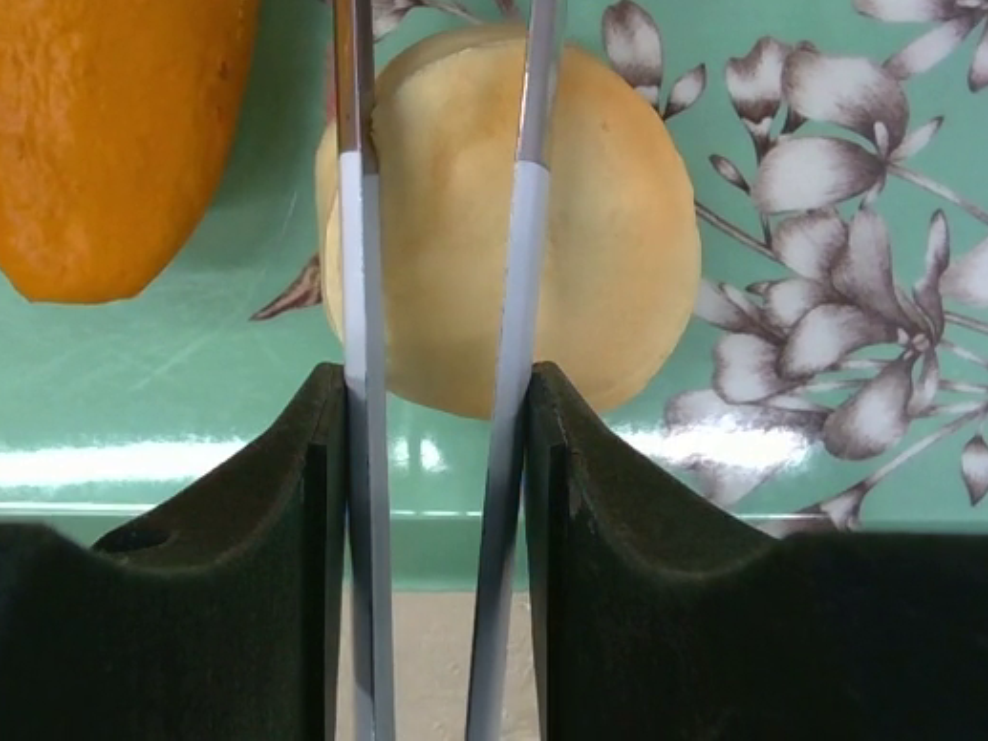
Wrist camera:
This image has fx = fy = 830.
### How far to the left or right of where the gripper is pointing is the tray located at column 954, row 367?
Compared with the fingertips, the tray sits off to the side by 12.8 cm to the right.

